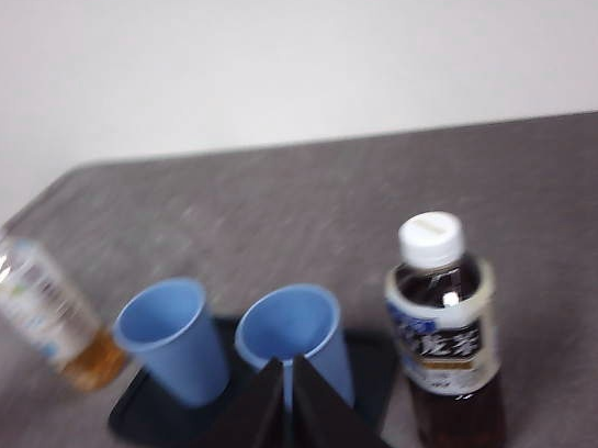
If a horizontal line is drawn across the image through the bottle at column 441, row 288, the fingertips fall below it.
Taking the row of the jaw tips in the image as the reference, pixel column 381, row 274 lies above it.
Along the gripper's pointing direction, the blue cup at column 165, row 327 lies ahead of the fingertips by 32 cm.
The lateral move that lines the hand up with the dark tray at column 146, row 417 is 14 cm left.
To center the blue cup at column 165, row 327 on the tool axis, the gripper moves 12 cm left and 17 cm down.
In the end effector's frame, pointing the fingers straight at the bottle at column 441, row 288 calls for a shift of 9 cm right and 5 cm down.
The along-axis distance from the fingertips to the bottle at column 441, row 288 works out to 15 cm.
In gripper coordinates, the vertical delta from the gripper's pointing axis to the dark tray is 25 cm down.
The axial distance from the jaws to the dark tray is 29 cm.
